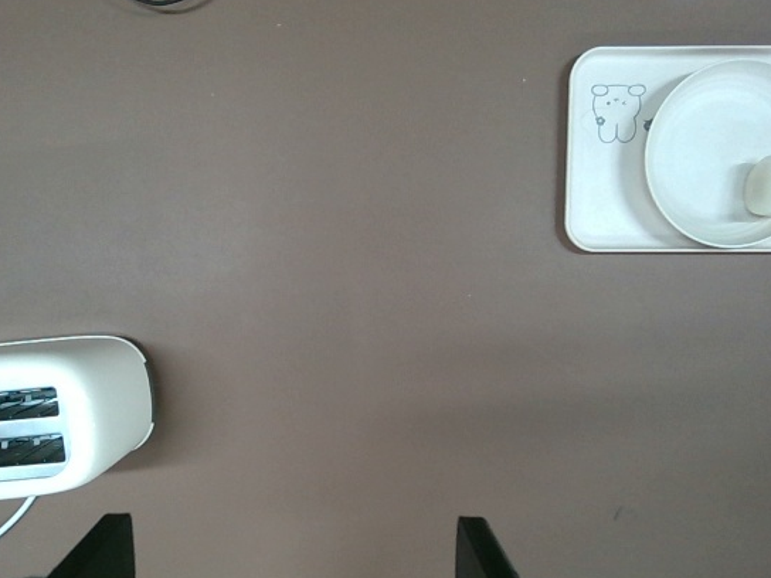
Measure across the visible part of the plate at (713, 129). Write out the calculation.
Actual size ≈ 19.6 cm
Opposite edges: (711, 65), (711, 245)
Size in pixels = 245 − 65 = 180 px
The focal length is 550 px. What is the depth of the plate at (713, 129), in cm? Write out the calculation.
Distance = focal length × actual size ÷ size in pixels = 550 × 19.6 ÷ 180 = 59.9 cm
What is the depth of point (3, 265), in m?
0.620
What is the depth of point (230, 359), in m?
0.629
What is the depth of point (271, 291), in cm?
62.4
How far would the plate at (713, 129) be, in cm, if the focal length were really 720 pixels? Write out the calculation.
Distance = focal length × actual size ÷ size in pixels = 720 × 19.6 ÷ 180 = 78.4 cm
